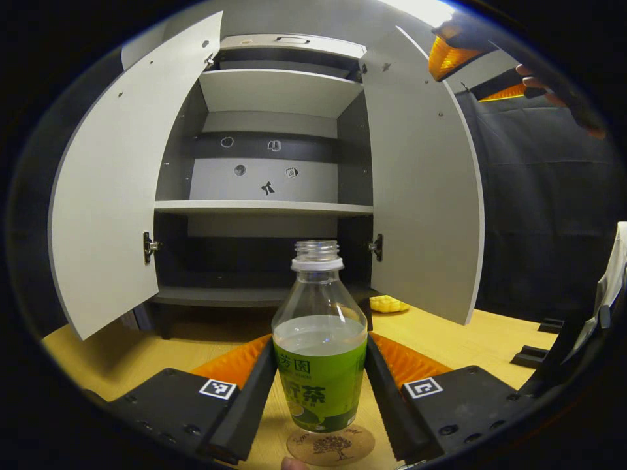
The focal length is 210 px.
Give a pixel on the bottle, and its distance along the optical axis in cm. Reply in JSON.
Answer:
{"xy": [319, 339], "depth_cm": 10.1}

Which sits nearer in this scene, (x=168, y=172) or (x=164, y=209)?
(x=164, y=209)

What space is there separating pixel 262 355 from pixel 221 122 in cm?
78.6

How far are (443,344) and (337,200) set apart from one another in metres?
0.597

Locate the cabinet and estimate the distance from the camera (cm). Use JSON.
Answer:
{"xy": [269, 189], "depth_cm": 65.1}

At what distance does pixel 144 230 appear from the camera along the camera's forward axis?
0.913 feet

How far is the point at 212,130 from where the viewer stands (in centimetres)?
58.6

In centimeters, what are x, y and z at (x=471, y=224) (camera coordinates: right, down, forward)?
(20.1, -1.6, 21.0)

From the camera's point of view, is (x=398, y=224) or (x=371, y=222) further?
(x=371, y=222)

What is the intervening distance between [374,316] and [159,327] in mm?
580

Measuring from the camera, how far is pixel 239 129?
0.612m

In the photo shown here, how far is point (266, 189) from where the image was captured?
2.127 ft

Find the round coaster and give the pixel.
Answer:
(330, 445)

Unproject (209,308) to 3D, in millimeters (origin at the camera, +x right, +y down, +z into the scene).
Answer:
(-321, 253, 547)

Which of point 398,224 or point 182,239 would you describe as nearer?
point 398,224

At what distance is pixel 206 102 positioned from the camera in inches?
19.86

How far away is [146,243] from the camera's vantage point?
28.3 cm

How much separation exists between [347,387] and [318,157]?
727 mm

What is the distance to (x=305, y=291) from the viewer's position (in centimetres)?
11.8

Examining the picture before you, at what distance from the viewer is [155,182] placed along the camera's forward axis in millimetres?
302
